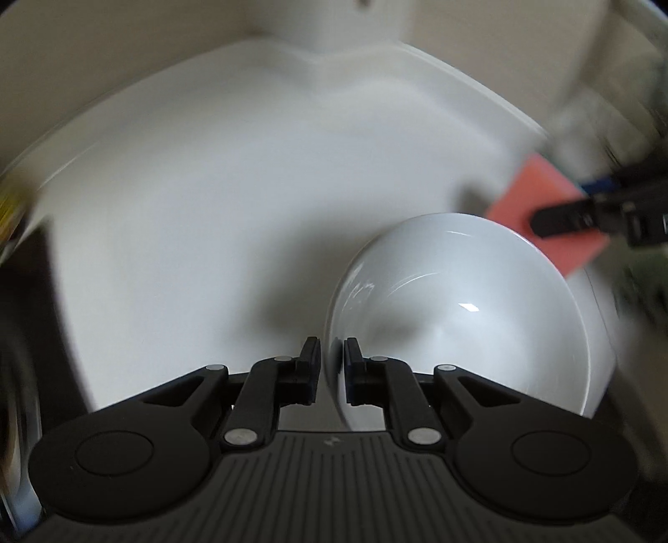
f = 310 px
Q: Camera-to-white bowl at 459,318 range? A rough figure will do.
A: ~183 millimetres
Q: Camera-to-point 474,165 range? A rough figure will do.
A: ~298 millimetres
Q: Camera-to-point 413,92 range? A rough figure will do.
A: ~343 millimetres
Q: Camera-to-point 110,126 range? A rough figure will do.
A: ~265 millimetres
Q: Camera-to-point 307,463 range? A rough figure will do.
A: ~53 millimetres
